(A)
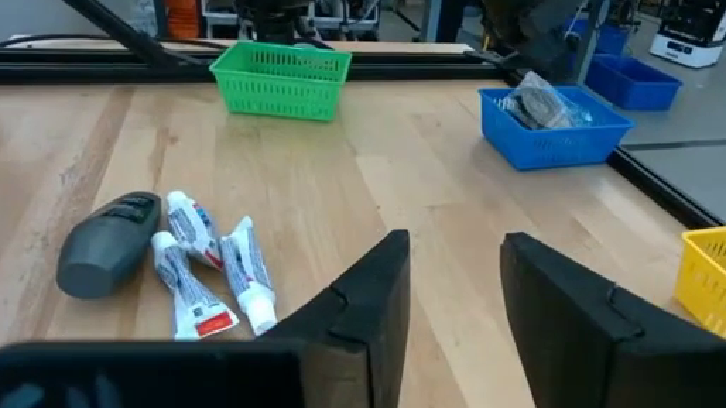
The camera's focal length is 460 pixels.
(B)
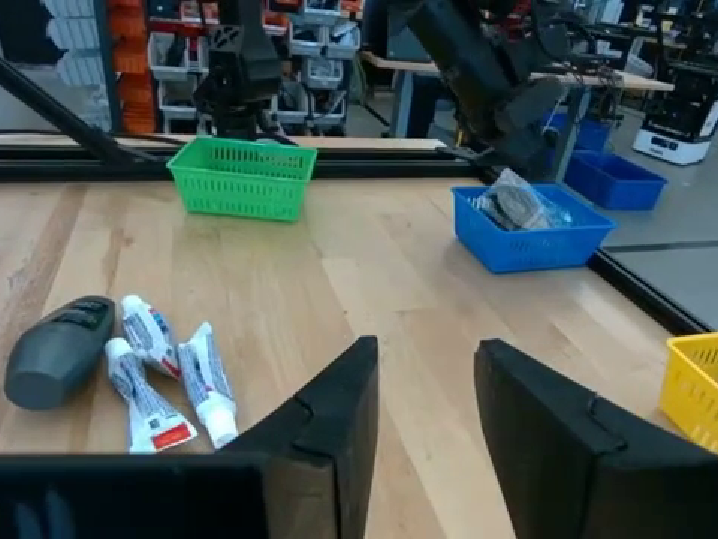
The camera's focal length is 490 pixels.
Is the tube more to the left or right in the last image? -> left
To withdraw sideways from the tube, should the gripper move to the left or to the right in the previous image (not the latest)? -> right
